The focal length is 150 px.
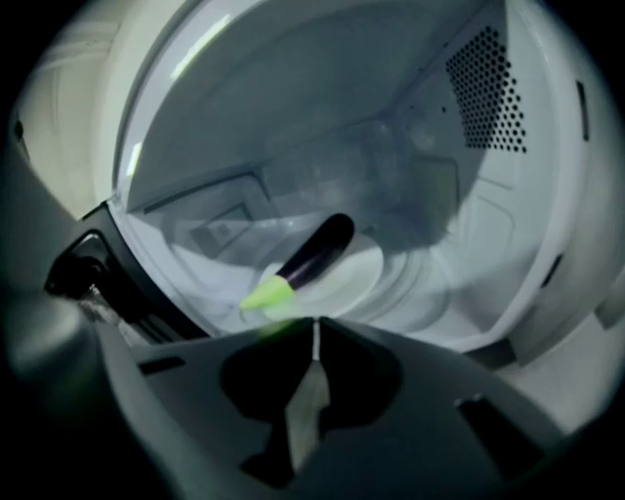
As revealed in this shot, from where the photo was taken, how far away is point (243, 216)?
27.2 cm

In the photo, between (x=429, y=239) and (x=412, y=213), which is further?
(x=412, y=213)

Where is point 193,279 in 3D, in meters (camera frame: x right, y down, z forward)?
(-0.154, 0.043, 0.154)

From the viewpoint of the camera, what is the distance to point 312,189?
0.285m

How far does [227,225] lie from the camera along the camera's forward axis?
0.235 meters

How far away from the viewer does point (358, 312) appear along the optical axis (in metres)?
0.115

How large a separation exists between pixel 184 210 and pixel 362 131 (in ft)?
0.943

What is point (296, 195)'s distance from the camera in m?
0.300

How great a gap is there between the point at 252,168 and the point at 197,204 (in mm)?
128

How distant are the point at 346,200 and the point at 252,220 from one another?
196 millimetres

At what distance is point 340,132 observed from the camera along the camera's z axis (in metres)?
0.204

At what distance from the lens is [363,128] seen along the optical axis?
191mm

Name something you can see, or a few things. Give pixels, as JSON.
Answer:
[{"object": "eggplant", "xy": [314, 255]}, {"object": "turntable plate", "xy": [366, 278]}]

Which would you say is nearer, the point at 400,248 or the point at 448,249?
the point at 448,249

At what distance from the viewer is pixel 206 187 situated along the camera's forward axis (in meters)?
0.180

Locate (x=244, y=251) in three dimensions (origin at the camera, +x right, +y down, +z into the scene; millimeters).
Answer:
(-129, 9, 255)

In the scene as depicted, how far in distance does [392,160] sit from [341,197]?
0.374 feet

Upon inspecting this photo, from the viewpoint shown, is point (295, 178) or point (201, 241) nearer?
point (201, 241)
